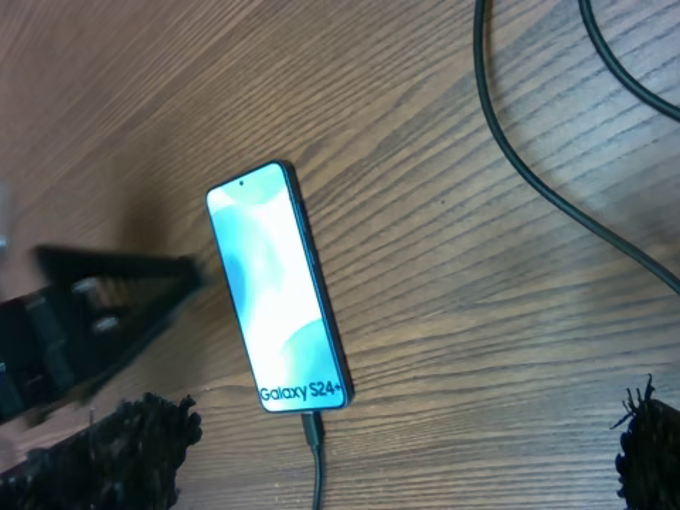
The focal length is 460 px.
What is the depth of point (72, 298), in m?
0.216
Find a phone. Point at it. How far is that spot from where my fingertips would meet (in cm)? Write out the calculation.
Where the fingertips would meet: pixel (408, 421), depth ~ 9.5 cm
Phone: pixel (261, 224), depth ~ 29.3 cm
Ahead = object depth - fingertip depth = 29.3 - 9.5 = 19.8 cm
Right of the fingertips ~ -9.4 cm
Down from the fingertips ~ -5.3 cm
Straight-line distance = sqrt(ahead**2 + right**2 + down**2) = sqrt(19.8**2 + (-9.4)**2 + (-5.3)**2) = 22.5 cm
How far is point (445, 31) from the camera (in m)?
0.234
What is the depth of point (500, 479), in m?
0.253
